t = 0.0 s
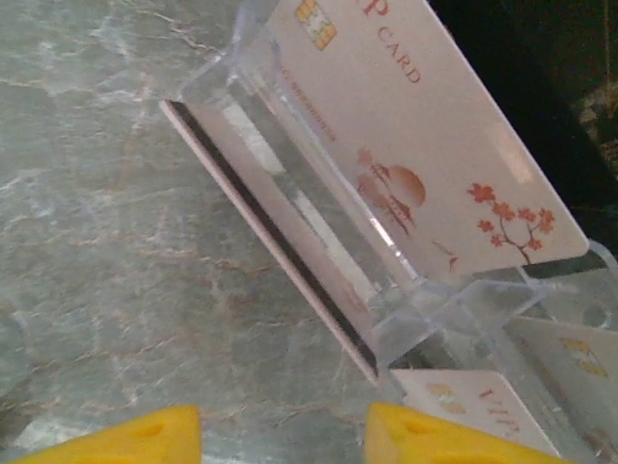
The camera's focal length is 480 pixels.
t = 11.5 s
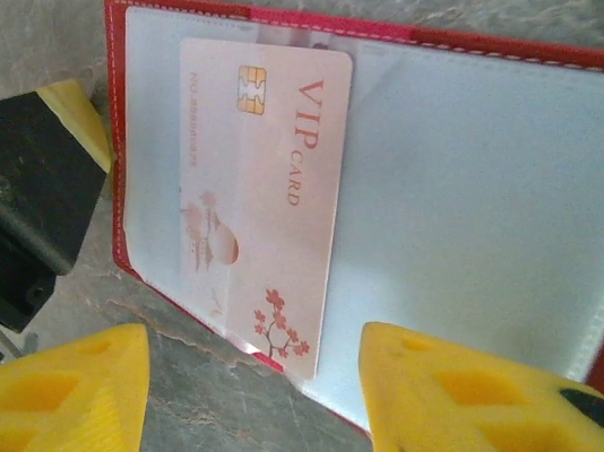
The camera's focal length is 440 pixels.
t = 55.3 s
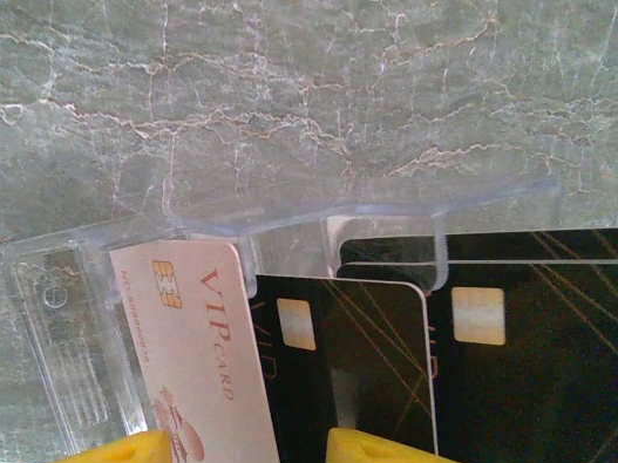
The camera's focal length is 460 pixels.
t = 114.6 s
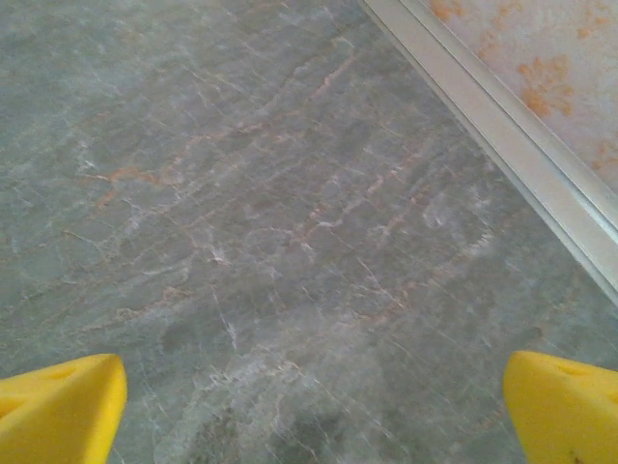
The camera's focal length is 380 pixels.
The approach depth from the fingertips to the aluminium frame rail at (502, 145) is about 0.18m.
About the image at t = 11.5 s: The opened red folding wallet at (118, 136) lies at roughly 0.17m from the camera.
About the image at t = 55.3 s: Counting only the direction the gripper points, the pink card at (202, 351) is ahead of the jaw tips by 0.02m.
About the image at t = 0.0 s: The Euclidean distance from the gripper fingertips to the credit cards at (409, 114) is 0.07m.
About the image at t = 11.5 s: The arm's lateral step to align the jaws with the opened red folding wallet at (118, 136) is 0.05m to the left.
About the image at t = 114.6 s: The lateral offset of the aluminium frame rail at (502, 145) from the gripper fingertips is 0.13m to the right.
